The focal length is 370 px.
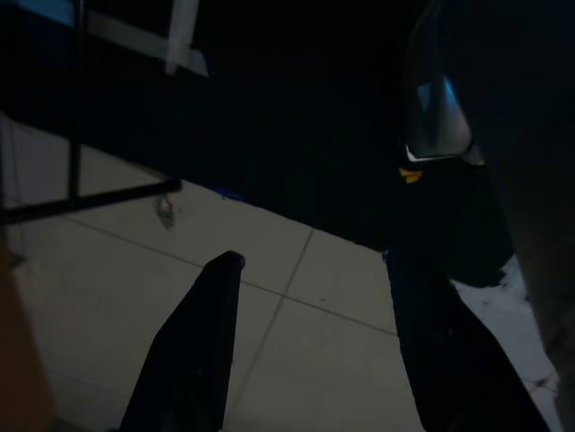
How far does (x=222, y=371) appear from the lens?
7.8 cm

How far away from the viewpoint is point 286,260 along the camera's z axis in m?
0.825

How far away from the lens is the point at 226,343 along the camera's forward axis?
0.081 m

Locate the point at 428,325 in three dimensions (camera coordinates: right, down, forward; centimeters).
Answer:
(2.8, 2.3, 7.6)

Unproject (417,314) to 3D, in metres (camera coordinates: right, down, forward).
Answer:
(0.028, 0.022, 0.081)

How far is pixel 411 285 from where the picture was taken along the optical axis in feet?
0.284

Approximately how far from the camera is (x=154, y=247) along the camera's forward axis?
840 mm

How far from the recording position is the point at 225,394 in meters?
0.080

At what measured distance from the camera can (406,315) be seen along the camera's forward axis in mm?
87

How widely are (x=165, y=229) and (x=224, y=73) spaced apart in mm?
480

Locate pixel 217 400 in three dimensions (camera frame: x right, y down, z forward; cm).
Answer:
(-1.5, 3.8, 7.4)

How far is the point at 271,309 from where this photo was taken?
87.2cm

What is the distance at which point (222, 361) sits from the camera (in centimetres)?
7.8
